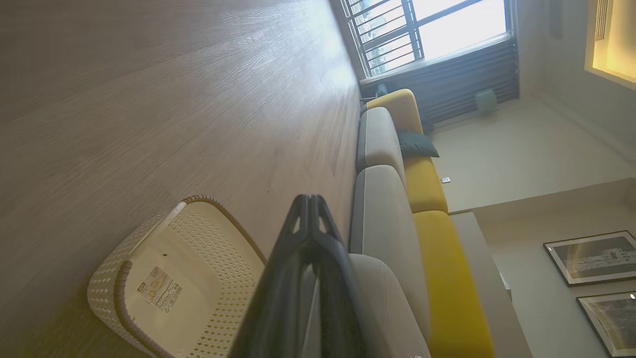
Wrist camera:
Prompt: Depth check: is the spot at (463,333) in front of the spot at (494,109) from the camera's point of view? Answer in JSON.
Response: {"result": true}

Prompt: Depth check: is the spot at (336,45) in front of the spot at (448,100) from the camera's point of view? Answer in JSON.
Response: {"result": true}

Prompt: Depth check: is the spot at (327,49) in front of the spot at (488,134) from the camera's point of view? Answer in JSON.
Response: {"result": true}

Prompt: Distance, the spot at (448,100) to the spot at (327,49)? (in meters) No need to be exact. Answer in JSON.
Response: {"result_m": 2.1}

